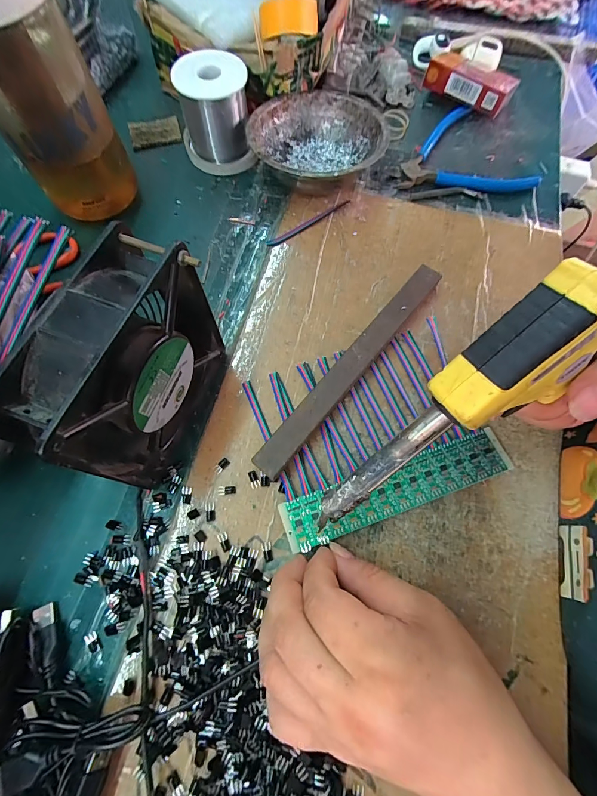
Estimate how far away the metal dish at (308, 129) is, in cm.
33.5
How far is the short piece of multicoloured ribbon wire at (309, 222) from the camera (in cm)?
32.7
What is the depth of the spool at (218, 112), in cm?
33.5
